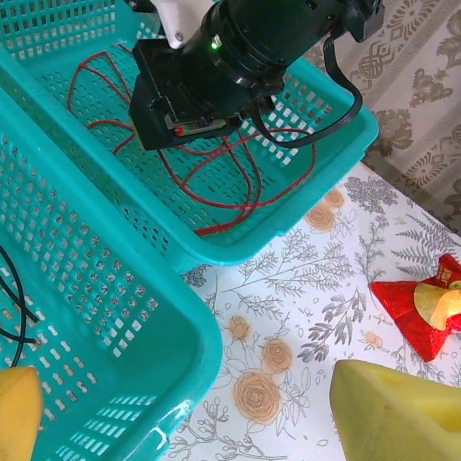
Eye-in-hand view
> How far back from the lens is the red snack packet located at [436, 310] (millimetres)? Return JSON.
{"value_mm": 360}
> How far does the red snack packet located at [436, 310] sit to either side of the jaws (millimetres)? Return JSON. Count right as positive.
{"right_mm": 238}
